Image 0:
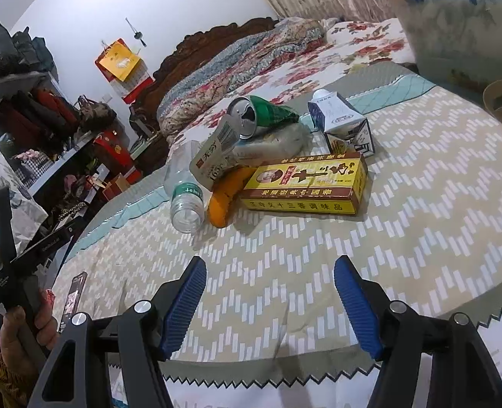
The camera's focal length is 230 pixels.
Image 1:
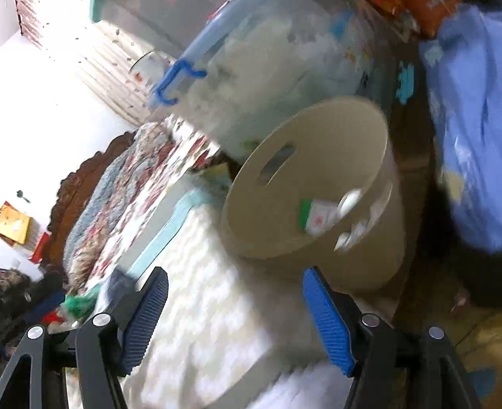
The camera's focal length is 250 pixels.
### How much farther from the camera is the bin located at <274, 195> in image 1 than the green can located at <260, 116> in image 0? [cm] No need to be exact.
6 cm

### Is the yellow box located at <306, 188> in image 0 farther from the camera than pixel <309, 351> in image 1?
yes

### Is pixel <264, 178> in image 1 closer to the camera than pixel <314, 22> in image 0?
yes

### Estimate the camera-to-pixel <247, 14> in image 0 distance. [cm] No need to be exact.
179 cm

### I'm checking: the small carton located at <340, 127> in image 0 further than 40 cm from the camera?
no

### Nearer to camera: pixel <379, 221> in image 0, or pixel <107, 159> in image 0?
pixel <379, 221> in image 0

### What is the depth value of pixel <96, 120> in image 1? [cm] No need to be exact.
205 cm

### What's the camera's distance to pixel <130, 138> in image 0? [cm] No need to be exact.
216 cm

